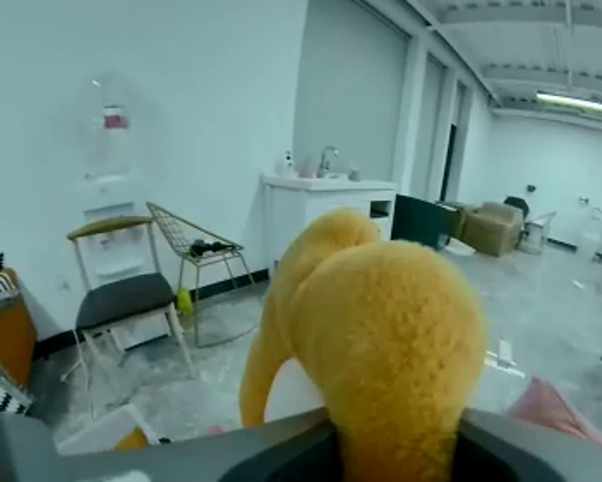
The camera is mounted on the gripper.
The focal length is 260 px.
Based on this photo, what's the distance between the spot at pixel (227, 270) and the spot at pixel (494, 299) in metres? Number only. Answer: 2.16
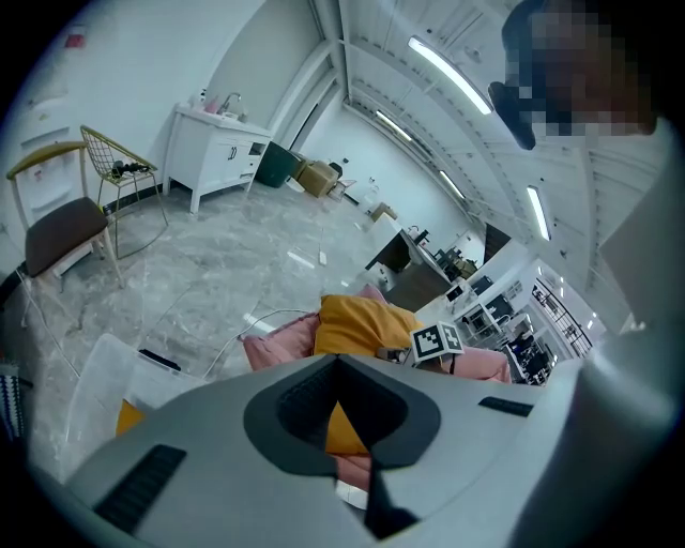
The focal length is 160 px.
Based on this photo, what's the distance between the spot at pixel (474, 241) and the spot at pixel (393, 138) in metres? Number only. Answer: 4.41
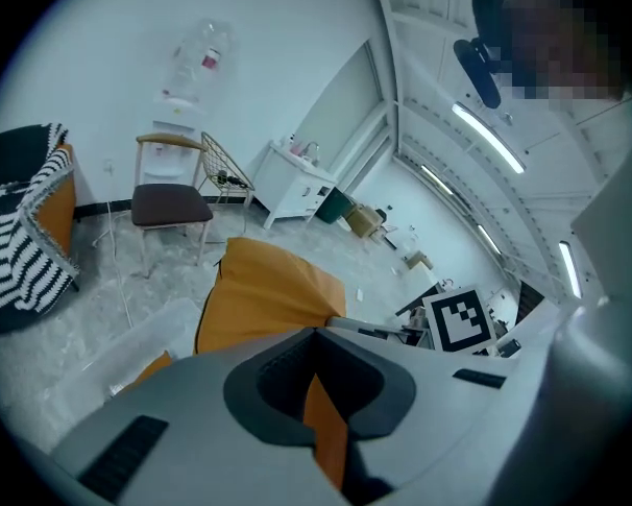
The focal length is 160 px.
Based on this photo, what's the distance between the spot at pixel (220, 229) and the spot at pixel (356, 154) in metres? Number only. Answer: 3.52
